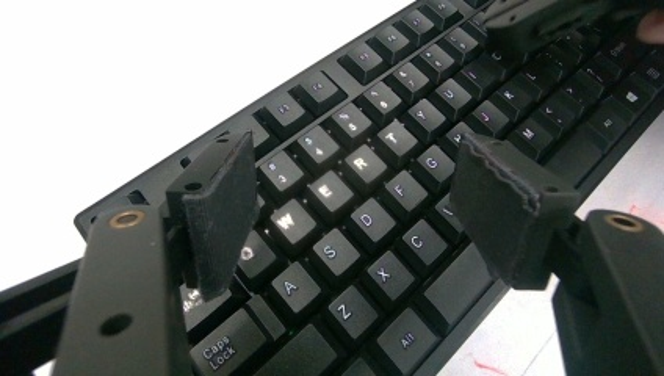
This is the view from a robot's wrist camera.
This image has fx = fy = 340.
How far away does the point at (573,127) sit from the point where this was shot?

Approximately 6.4in

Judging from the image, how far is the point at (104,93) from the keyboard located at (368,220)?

Approximately 5.6in

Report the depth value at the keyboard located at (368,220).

Approximately 5.1in

